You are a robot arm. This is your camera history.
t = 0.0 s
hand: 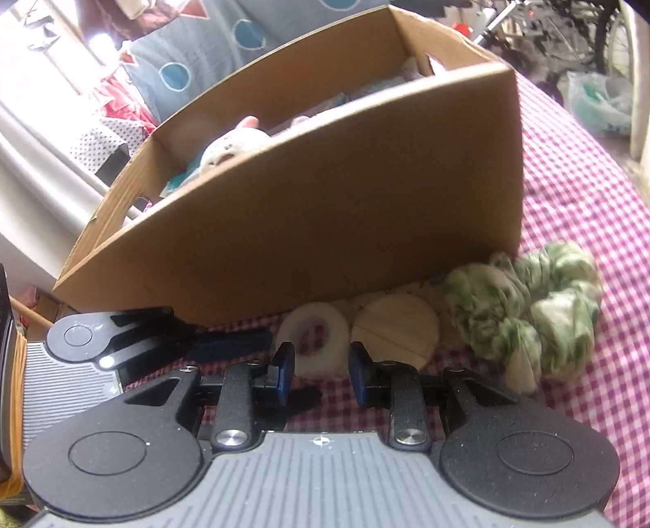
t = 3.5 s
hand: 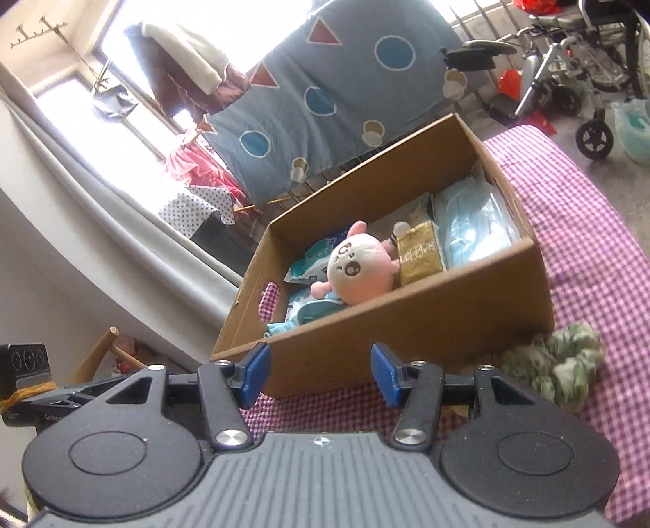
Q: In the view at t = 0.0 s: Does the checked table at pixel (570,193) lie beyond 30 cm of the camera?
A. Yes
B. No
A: B
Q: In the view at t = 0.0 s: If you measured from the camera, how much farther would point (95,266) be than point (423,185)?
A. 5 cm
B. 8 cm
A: A
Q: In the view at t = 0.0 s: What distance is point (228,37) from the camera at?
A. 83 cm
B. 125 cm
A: B
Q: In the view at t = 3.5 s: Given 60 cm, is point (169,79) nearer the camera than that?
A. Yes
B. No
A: B
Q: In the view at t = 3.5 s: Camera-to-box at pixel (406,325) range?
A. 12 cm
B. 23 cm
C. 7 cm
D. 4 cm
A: B
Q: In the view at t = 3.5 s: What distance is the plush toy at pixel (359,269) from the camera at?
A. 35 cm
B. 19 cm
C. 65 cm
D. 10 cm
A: A
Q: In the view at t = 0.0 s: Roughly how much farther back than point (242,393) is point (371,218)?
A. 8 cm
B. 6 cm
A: B
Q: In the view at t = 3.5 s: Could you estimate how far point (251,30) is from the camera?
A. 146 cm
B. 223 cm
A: A
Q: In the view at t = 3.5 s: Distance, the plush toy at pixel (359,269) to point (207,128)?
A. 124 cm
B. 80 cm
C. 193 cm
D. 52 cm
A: C
